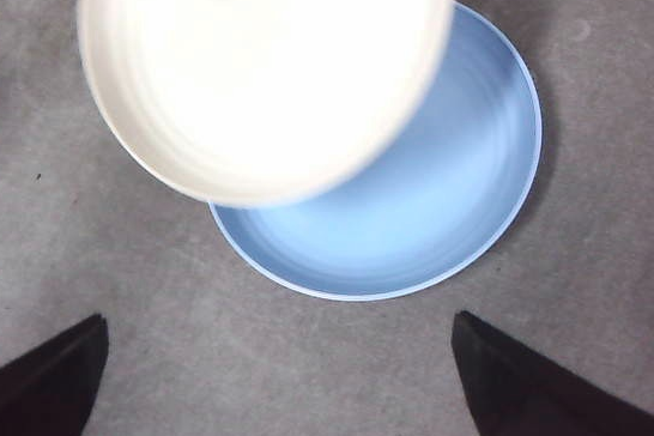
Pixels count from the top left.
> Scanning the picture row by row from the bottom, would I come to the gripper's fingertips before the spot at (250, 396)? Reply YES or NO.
NO.
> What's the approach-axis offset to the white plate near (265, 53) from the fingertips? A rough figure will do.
18 cm.
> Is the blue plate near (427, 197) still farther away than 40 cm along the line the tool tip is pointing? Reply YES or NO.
NO.
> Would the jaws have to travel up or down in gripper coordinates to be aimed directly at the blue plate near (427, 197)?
Down.
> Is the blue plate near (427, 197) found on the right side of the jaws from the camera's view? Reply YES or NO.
YES.
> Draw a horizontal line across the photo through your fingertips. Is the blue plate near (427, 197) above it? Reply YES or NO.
YES.
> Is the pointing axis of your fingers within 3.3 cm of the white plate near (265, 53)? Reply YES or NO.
NO.
